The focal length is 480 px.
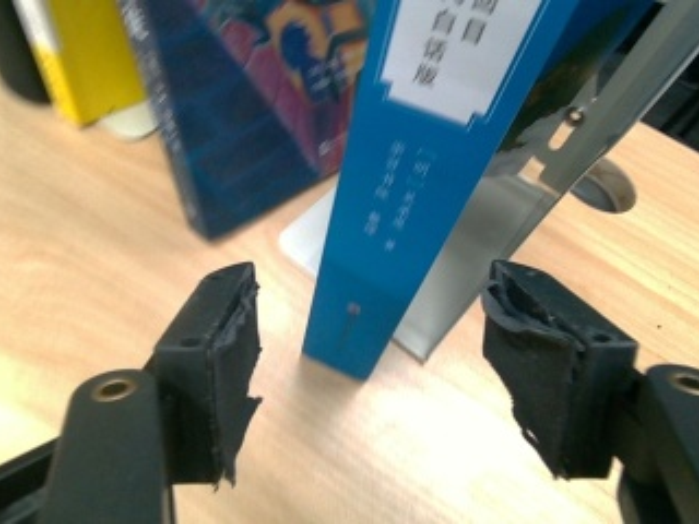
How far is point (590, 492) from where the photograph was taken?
17.9 centimetres

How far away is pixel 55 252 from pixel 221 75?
97 millimetres

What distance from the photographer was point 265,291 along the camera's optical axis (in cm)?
19.6

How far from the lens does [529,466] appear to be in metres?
0.179

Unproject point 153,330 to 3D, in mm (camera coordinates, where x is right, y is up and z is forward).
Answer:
(-74, -26, 177)

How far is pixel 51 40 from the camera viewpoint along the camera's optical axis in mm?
185

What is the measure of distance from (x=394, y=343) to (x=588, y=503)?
0.091 metres

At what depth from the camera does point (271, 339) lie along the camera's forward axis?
185mm

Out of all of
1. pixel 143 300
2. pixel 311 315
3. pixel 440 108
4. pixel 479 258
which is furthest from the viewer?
pixel 479 258

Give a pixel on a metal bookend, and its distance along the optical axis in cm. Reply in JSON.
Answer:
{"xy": [529, 208], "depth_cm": 25.5}

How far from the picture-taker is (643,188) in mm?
289

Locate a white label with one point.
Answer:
[455,44]

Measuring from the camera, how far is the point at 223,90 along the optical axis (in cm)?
17.1

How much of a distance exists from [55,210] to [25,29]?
78 mm

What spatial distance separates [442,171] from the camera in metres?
0.096

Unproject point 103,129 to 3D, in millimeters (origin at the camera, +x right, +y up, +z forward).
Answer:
(-119, 64, 226)

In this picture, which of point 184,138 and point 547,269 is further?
point 547,269

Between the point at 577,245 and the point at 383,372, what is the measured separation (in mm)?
133

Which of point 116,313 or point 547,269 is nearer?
point 116,313
